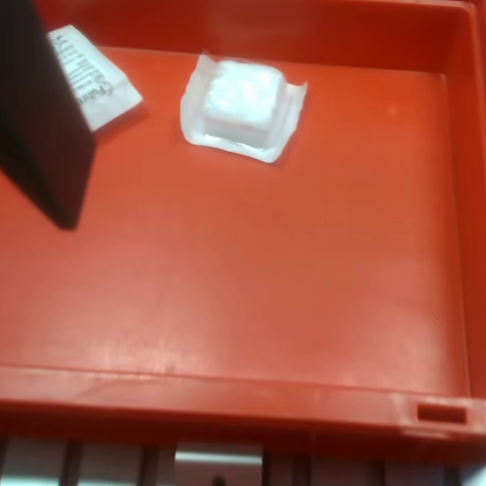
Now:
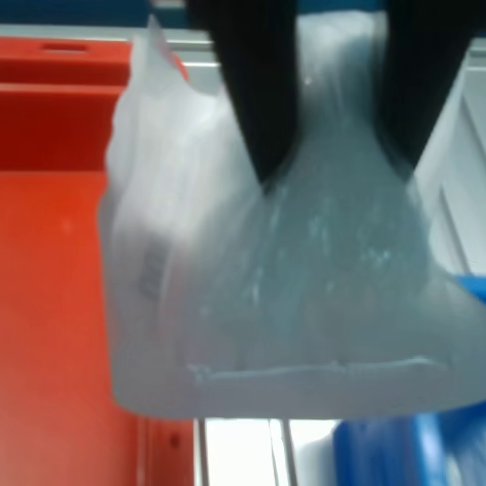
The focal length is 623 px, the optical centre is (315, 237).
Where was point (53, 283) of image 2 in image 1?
[387, 149]
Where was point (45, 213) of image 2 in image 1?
[377, 100]
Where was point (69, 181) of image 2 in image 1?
[391, 78]
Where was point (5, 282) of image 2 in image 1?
[355, 145]
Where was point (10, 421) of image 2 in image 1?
[369, 235]
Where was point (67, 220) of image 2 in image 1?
[392, 106]
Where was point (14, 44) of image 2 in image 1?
out of view
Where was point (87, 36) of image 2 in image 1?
out of view
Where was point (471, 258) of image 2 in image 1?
out of view
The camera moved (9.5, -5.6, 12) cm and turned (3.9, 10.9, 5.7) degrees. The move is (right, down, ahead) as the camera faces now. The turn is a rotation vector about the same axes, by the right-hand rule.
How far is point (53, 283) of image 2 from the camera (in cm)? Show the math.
Same point in image 1: (387, 149)
Lens distortion: small
Without the rotation = (387, 149) rotated by (-3.9, -10.9, -5.7) degrees = (261, 191)
Parallax in x = 261 - 53 = 208 px
Pixels from centre = 261 - 315 = -54 px
Depth = (focal length * move right - pixels from centre * move ahead) / parallax = (623 * 9.5 - (-54) * 12) / 208 = (5918.5 - (-648)) / 208 = 6566.5 / 208 = 31.6 cm
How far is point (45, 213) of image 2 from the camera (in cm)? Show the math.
Same point in image 1: (377, 100)
Lens distortion: small
Without the rotation = (377, 100) rotated by (-3.9, -10.9, -5.7) degrees = (247, 144)
Parallax in x = 247 - 45 = 202 px
Pixels from centre = 247 - 315 = -68 px
Depth = (focal length * move right - pixels from centre * move ahead) / parallax = (623 * 9.5 - (-68) * 12) / 202 = (5918.5 - (-816)) / 202 = 6734.5 / 202 = 33.3 cm
